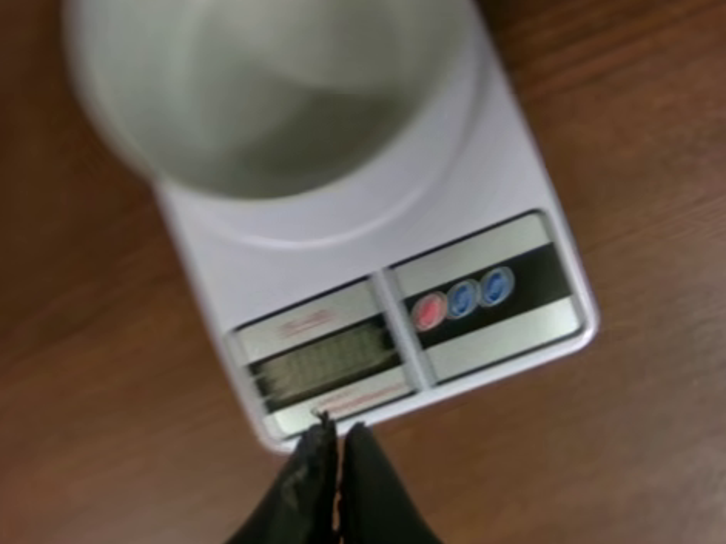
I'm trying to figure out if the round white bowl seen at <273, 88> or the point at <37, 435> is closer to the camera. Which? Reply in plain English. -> Between the point at <37, 435> and the round white bowl seen at <273, 88>, the nearer to the camera turns out to be the round white bowl seen at <273, 88>.
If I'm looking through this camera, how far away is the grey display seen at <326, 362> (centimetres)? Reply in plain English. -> The depth of the grey display seen at <326, 362> is 21.5 centimetres.
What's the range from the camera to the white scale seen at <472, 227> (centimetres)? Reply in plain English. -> Relative to the camera, the white scale seen at <472, 227> sits at a depth of 20.4 centimetres.
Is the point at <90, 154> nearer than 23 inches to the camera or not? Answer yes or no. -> Yes.
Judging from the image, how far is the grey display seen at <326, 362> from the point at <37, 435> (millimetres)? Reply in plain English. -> The vector from the grey display seen at <326, 362> to the point at <37, 435> has a length of 162 millimetres.
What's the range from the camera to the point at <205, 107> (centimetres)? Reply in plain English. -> From where the picture was taken, the point at <205, 107> is about 19.2 centimetres away.
